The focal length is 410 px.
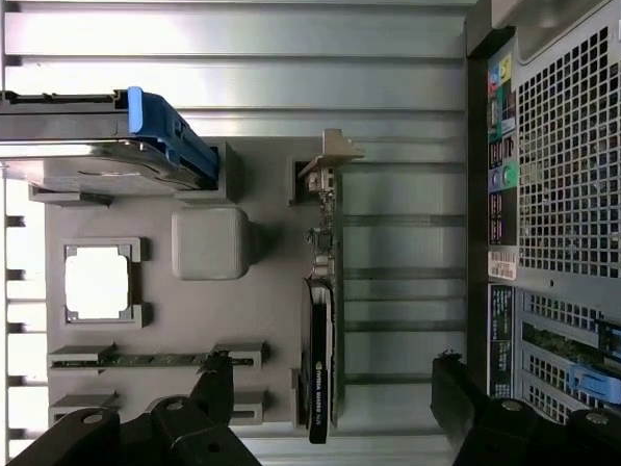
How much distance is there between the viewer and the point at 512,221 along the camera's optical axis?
0.260 m

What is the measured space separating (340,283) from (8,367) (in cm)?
25.8

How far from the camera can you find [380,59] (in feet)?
1.007

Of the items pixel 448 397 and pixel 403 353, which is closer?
pixel 448 397

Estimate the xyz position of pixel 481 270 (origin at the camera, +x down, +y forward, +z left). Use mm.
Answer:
(27, 290, -121)

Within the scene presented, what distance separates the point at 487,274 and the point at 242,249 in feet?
0.658

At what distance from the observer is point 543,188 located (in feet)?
0.740

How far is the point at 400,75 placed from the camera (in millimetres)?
307

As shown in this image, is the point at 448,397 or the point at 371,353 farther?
the point at 371,353

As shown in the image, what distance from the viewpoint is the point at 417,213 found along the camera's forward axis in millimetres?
306

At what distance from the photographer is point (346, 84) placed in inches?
12.08

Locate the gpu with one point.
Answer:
(320,340)

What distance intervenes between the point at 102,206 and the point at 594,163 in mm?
299

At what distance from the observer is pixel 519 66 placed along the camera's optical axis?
25.1 centimetres

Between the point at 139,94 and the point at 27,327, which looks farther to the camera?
the point at 27,327

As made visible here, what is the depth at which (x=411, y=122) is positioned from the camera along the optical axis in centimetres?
30.7

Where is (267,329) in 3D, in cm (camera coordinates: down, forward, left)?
(7.1, 29.9, 3.1)

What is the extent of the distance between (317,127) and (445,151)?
0.319 feet
